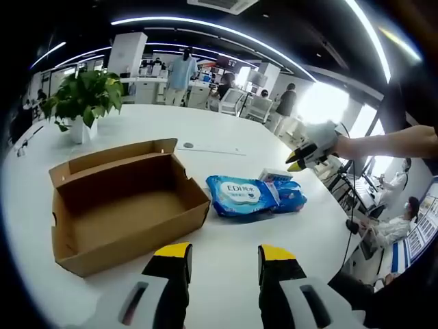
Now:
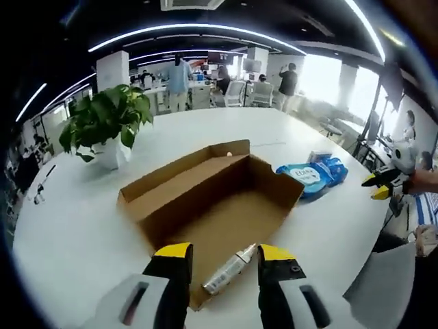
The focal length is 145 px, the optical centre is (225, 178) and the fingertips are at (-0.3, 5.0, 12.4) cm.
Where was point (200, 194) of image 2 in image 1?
[116, 180]
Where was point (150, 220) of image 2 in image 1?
[69, 190]
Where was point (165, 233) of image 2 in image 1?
[82, 207]
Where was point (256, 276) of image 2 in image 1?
[141, 267]
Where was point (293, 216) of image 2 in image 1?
[203, 232]
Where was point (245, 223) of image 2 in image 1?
[144, 221]
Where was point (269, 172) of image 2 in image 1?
[183, 175]
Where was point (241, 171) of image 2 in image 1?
[163, 169]
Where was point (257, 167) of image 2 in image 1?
[176, 169]
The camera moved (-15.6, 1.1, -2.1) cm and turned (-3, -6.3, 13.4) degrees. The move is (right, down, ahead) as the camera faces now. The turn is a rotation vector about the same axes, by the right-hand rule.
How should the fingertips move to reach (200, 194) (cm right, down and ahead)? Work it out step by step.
Same point in image 1: (116, 180)
Lens distortion: too large to triangulate
Depth ≈ 27.9 cm
Right of the camera = (x − centre x) × depth ÷ focal length = (200 − 225) × 27.9 ÷ 145 = -4.8 cm
Down from the camera = (y − centre y) × depth ÷ focal length = (194 − 178) × 27.9 ÷ 145 = 3.1 cm
From the fingertips = (right, down, depth) − fingertips = (-4.8, 3.1, 27.9) − (-0.3, 5.0, 12.4) = (-4.5, -1.9, 15.5) cm
Is that point where the fingertips would close? no
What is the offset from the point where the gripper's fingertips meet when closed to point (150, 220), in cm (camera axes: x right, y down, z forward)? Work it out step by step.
Same point in image 1: (69, 190)
Lens distortion: too large to triangulate
Depth ≈ 20.7 cm
Right of the camera ≈ -12.4 cm
Down from the camera ≈ 6.8 cm
From the fingertips = (right, down, depth) − fingertips = (-12.4, 6.8, 20.7) − (-0.3, 5.0, 12.4) = (-12.1, 1.8, 8.3) cm
Is that point where the fingertips would close? no
